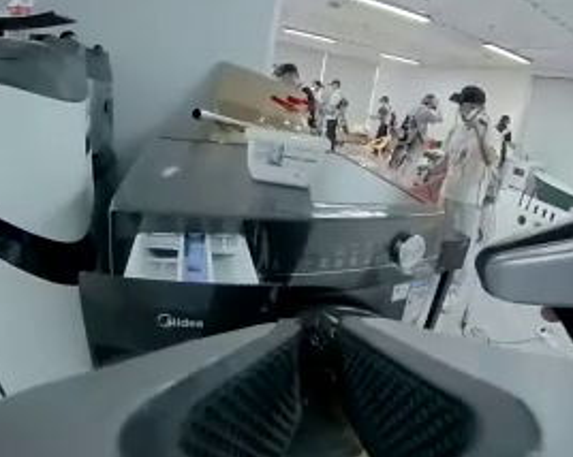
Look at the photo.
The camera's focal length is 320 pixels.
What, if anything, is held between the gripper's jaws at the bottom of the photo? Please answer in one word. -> Nothing
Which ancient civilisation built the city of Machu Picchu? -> Machu Picchu was built by the Inca civilisation.
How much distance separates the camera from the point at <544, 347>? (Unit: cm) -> approx. 181.9 centimetres
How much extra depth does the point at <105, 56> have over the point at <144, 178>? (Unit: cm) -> approx. 61.7 centimetres
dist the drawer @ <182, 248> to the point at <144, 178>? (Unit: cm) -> approx. 17.7 centimetres
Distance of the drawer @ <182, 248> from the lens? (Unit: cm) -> approx. 45.6 centimetres
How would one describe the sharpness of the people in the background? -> Blurry and lacking fine detail
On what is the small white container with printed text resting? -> On top of the dark appliance
